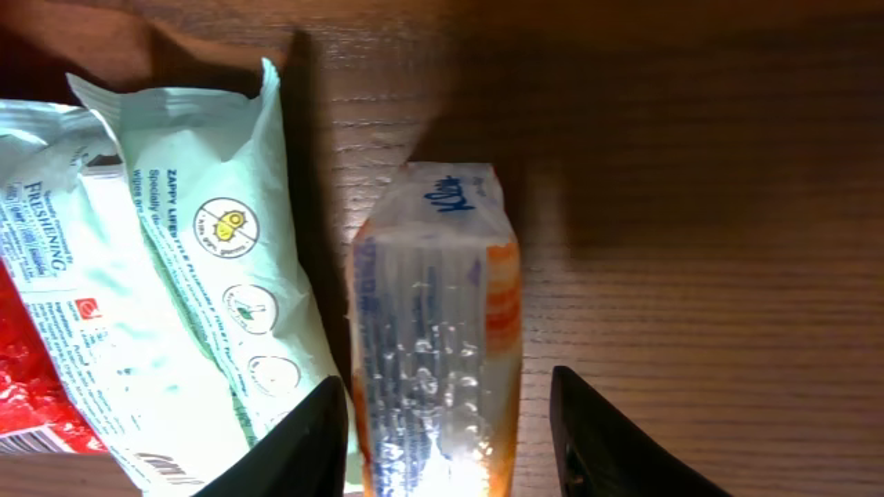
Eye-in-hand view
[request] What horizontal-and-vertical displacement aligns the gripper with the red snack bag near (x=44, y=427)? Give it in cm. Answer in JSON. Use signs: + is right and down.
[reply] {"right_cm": -11.1, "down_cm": 2.7}
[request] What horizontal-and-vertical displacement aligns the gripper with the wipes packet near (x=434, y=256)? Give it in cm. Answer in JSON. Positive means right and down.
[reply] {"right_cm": 0.0, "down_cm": -4.3}
